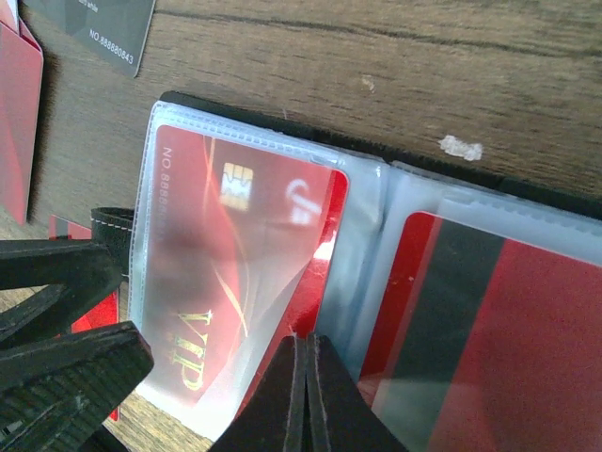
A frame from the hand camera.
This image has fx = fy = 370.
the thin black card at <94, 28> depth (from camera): 132 millimeters
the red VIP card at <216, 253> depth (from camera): 99 millimeters
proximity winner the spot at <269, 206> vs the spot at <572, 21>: the spot at <572, 21>
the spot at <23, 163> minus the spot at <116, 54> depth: 43 millimeters
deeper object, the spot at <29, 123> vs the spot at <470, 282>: the spot at <29, 123>
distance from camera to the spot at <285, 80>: 95 millimeters
